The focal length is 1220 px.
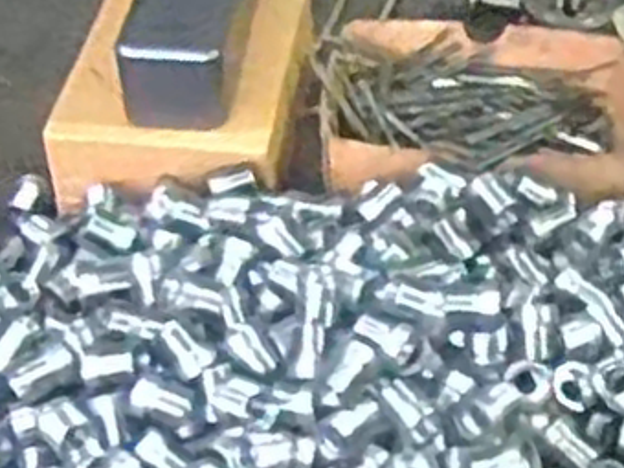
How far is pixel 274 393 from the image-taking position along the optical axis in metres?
0.502

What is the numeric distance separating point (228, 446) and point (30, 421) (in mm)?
84

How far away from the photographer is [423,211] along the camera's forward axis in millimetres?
587

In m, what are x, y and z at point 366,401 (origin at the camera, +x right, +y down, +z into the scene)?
(0.022, 0.068, 0.500)

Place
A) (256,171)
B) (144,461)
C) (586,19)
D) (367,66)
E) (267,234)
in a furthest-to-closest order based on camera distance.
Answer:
(586,19), (367,66), (256,171), (267,234), (144,461)

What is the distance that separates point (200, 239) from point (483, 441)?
0.164 m

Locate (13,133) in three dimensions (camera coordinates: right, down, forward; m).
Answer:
(-0.179, -0.061, 0.743)

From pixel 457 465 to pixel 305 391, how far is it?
0.224ft

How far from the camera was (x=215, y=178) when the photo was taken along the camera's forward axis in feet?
2.003

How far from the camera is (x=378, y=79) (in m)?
0.694

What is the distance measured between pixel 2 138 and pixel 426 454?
1.191 ft

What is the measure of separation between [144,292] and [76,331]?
0.034 m

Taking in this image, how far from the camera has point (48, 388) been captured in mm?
516

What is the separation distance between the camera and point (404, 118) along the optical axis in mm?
681

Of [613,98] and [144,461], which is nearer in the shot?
[144,461]

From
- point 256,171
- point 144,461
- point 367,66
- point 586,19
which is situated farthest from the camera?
point 586,19

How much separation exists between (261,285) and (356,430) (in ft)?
0.288

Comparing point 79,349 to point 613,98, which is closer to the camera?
point 79,349

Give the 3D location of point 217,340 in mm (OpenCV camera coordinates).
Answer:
(-39, 44, 519)

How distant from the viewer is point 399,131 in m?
0.666

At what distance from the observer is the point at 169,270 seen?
53.9 cm

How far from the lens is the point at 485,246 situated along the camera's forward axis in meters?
0.589

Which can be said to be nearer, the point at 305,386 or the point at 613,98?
the point at 305,386
